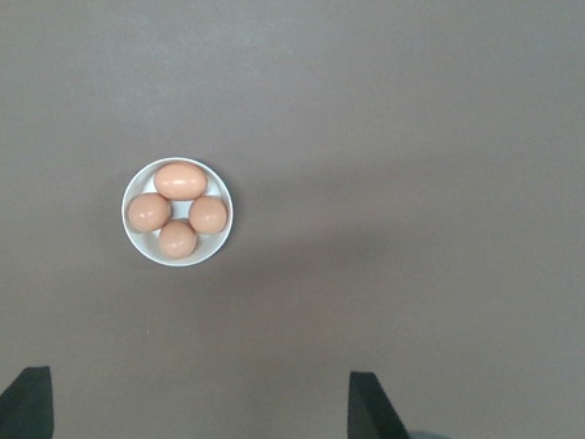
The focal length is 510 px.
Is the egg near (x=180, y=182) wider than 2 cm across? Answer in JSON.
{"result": true}
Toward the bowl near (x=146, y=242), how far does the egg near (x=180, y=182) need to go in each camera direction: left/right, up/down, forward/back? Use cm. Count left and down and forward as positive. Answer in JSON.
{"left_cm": 3.9, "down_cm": 6.6, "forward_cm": 1.5}
